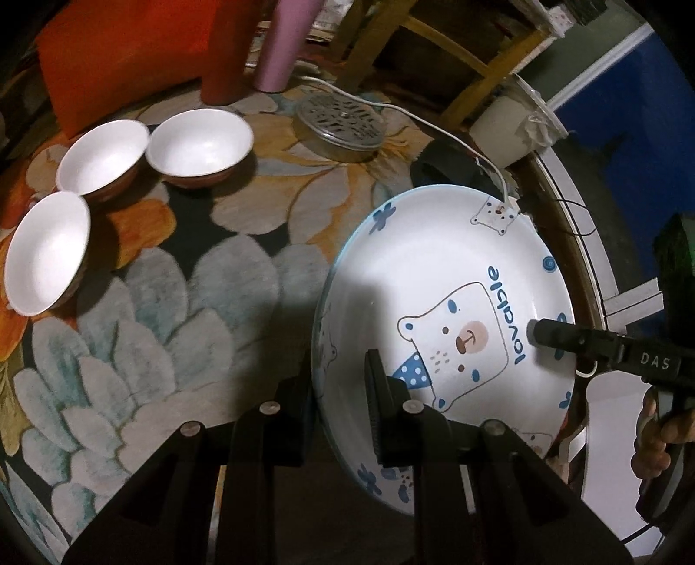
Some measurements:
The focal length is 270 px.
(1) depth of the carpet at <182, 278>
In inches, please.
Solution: Approx. 8.1 inches.
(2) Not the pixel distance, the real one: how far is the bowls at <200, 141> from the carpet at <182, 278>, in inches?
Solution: Approx. 6.2 inches.
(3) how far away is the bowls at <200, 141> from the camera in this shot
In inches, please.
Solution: Approx. 9.1 inches.
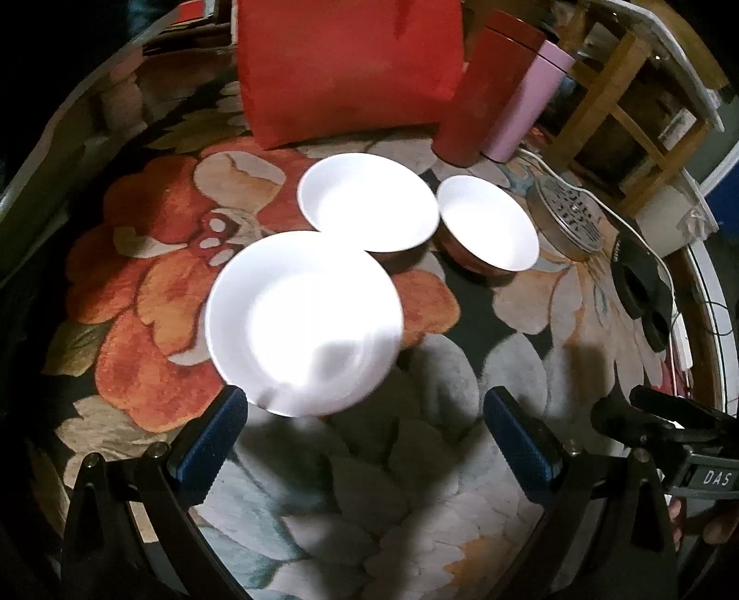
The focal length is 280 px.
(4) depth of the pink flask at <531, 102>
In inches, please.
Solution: Approx. 10.0 inches.
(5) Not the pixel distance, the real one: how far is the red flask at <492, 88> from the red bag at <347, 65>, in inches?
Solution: Approx. 6.3 inches.
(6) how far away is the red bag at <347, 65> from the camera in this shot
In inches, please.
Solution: Approx. 7.7 inches.
